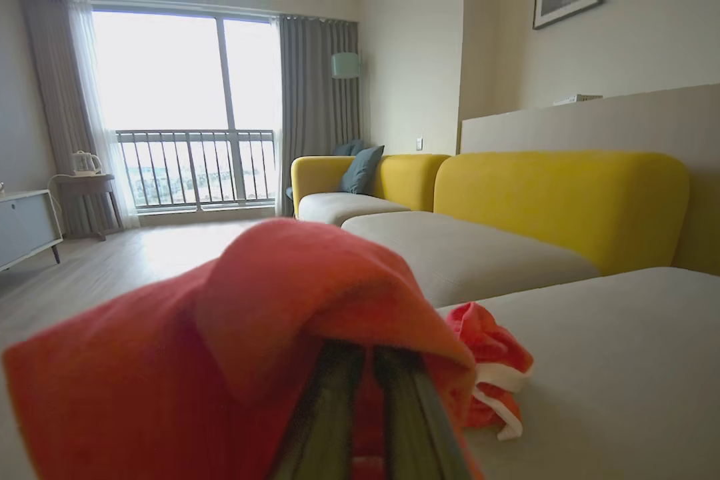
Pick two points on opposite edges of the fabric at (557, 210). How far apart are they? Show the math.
Real size ≈ 103.5 cm
Endpoints: (435, 206), (683, 215)
Size in pixels = √((683 - 435)² + (215 - 206)²) = 248 px
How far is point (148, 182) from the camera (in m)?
3.328
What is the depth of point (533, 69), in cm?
174.9
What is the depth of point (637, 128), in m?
1.059
